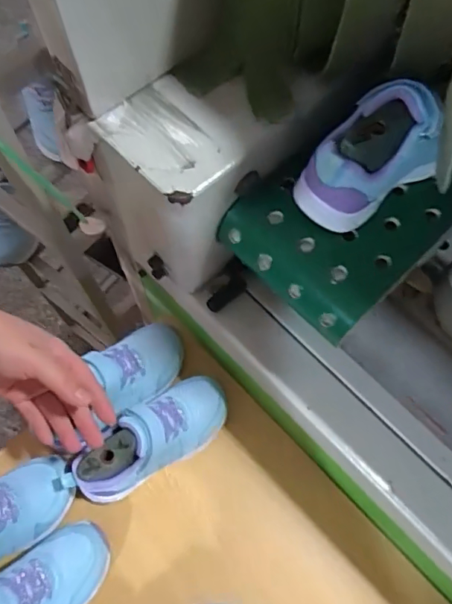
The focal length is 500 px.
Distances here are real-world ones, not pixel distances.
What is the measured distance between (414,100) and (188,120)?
0.17m

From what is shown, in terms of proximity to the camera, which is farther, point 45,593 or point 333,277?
point 45,593

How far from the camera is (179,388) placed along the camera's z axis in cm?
56.1

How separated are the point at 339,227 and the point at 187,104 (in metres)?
0.16

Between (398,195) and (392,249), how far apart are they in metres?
0.06

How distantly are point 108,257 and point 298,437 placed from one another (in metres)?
0.42

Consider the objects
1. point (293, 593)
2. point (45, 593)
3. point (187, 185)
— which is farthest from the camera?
point (293, 593)

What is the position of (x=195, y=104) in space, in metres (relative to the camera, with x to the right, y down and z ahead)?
(-0.024, -0.157, 0.394)

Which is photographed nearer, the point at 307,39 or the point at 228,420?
the point at 307,39

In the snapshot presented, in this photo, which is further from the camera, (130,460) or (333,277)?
(130,460)

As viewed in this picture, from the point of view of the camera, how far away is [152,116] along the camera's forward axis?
387mm

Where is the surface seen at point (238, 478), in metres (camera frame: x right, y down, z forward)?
(0.015, 0.200, 0.570)

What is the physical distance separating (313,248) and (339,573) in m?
0.36

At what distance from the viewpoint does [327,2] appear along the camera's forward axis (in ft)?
1.12

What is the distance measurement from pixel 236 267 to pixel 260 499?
26.4 centimetres

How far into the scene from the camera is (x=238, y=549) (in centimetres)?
54.6

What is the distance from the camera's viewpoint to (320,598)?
526mm

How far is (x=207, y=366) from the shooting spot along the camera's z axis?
0.60 metres

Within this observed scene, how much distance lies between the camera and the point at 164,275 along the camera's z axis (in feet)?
1.66

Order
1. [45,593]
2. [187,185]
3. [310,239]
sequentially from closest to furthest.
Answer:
1. [187,185]
2. [310,239]
3. [45,593]

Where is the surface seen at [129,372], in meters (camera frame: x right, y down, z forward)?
(-0.105, 0.076, 0.547)

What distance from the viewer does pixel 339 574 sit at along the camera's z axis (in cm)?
53.4

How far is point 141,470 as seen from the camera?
1.714 feet
